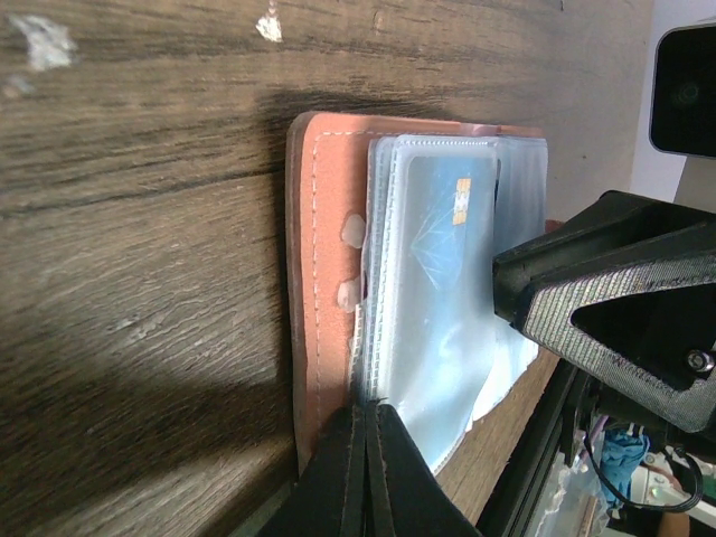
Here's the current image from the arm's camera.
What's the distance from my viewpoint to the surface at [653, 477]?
~121.1cm.
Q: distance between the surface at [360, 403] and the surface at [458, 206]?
~5.0cm.
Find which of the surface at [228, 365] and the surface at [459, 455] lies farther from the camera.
The surface at [459, 455].
